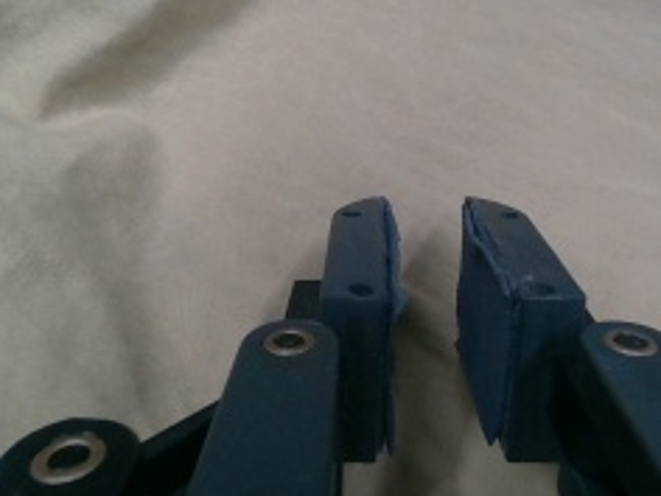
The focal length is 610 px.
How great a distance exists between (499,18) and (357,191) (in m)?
0.062

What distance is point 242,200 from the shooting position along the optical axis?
125 mm

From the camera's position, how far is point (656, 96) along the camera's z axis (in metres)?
0.134

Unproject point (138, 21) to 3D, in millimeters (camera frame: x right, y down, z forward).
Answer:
(-43, -52, 142)

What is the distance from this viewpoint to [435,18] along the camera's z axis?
0.148 meters

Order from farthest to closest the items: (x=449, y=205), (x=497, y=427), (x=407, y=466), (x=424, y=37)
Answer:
1. (x=424, y=37)
2. (x=449, y=205)
3. (x=407, y=466)
4. (x=497, y=427)

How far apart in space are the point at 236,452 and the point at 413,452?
0.172 feet

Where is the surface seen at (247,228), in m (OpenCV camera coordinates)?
(-0.016, -0.004, 0.122)

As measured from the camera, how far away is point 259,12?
0.495ft

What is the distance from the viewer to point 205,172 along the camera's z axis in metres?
0.129

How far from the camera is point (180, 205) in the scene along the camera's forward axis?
0.405ft

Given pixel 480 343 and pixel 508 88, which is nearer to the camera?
pixel 480 343

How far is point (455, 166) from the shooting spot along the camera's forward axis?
4.98 inches

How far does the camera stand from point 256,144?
0.132m

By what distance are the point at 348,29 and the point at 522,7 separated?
0.045 metres

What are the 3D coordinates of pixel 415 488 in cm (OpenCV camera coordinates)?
(1.4, 3.9, 9.7)

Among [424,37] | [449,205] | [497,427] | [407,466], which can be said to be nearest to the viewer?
[497,427]

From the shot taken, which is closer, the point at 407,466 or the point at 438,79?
the point at 407,466

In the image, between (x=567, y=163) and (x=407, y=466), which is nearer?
(x=407, y=466)

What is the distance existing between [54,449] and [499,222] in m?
0.065

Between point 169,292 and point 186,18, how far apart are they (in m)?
0.077

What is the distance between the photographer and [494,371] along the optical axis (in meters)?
0.080
